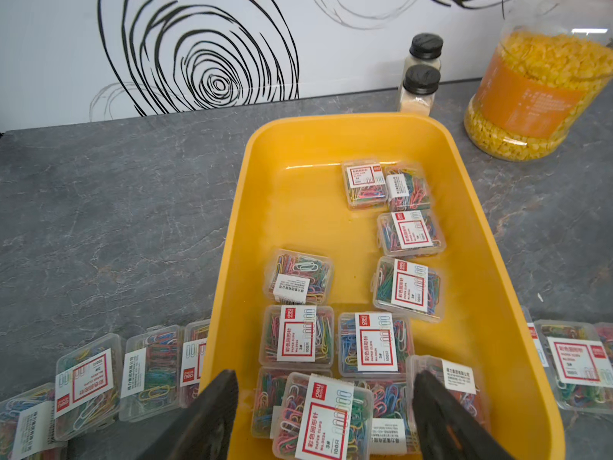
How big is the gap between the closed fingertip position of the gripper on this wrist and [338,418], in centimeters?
12.2

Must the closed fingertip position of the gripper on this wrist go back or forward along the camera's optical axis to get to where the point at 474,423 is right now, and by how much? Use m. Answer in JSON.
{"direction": "back", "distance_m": 0.031}

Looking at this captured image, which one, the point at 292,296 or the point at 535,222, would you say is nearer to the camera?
the point at 292,296

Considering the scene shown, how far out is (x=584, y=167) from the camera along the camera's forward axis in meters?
0.339

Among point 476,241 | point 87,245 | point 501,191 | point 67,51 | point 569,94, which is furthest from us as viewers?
point 67,51

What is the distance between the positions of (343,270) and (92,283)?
302 millimetres

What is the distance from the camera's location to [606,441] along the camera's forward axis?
0.198 metres

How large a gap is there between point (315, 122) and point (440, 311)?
25.8 centimetres

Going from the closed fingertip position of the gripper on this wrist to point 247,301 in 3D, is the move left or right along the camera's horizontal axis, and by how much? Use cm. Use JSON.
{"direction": "left", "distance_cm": 6.6}

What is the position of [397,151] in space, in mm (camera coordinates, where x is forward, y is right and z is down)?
(356, 129, -104)

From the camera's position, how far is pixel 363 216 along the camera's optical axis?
1.103 ft

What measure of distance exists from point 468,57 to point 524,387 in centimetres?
52.6

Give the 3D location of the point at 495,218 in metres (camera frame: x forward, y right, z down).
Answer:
(0.317, 0.248, -0.014)

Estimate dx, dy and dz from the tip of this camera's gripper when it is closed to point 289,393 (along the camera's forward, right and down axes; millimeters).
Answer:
(109, -20, 69)

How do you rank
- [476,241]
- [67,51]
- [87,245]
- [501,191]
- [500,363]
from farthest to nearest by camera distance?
1. [67,51]
2. [87,245]
3. [501,191]
4. [476,241]
5. [500,363]

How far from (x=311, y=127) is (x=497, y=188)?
27.0cm

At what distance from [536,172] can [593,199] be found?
0.237 feet

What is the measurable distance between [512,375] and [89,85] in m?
0.711

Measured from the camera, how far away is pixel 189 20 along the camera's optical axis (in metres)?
0.423

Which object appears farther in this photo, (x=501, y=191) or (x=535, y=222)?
(x=501, y=191)

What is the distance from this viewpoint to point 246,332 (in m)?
0.253

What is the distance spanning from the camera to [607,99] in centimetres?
40.3

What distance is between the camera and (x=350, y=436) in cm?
18.5

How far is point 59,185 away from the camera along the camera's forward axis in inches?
16.55

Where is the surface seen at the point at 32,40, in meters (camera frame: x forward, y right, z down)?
(0.438, -0.424, -0.277)

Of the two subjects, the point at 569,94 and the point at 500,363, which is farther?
the point at 569,94

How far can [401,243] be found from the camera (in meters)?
0.284
